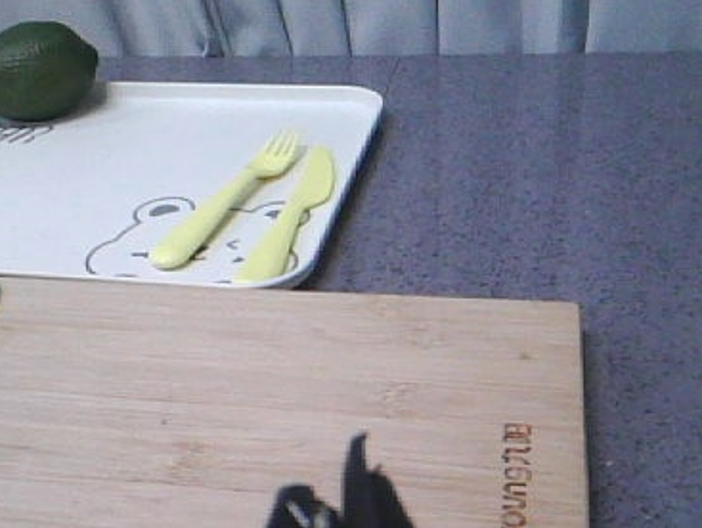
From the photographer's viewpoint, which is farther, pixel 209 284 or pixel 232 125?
pixel 232 125

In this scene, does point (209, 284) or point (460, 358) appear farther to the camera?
point (209, 284)

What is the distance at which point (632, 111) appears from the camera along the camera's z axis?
2.082ft

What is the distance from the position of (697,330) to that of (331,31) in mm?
433

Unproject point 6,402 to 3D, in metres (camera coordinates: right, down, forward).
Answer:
(-0.140, 0.056, 0.377)

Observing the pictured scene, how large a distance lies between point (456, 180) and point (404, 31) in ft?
0.75

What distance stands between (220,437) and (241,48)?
1.625 feet

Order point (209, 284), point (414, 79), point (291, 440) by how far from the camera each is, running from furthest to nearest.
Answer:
1. point (414, 79)
2. point (209, 284)
3. point (291, 440)

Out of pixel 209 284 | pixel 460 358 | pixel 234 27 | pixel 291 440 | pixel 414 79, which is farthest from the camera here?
pixel 234 27

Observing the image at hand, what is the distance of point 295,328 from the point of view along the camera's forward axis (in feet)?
1.35

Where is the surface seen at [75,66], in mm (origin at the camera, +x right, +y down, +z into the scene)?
(-192, -137, 656)

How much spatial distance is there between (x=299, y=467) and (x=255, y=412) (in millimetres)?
37

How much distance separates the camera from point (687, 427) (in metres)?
0.37

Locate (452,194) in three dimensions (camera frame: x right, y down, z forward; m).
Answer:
(0.059, -0.040, 0.549)

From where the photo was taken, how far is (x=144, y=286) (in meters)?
0.45

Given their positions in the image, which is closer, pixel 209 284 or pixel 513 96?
pixel 209 284

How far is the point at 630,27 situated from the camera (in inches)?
28.53

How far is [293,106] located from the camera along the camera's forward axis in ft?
2.18

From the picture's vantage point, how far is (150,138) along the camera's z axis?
0.63 meters

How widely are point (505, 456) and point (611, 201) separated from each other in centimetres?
23.7

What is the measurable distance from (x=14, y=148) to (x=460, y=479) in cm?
43.3

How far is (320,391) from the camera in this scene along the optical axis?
37.2 centimetres

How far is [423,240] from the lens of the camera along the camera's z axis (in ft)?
1.66
